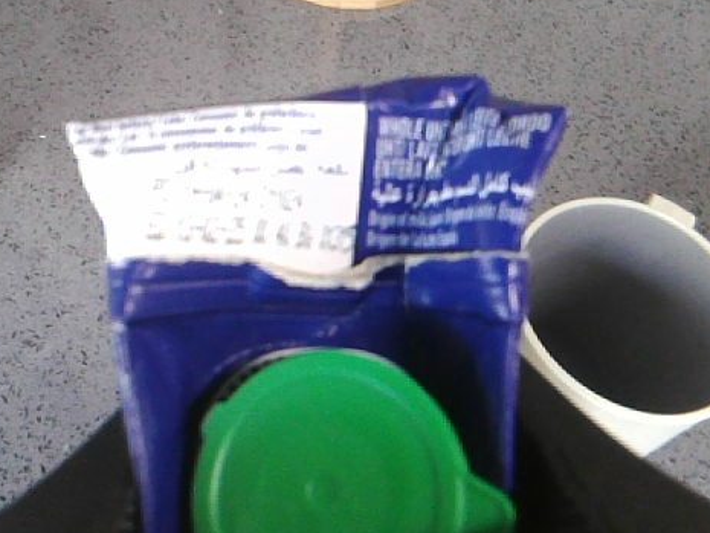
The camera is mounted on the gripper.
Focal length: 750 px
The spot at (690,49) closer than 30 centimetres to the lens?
No
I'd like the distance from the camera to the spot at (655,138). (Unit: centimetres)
41.9 centimetres
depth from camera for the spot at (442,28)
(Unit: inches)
17.6 inches
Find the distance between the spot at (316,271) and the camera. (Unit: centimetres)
8.8 centimetres
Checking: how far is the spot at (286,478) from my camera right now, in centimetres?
8.0 centimetres
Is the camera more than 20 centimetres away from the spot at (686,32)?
Yes
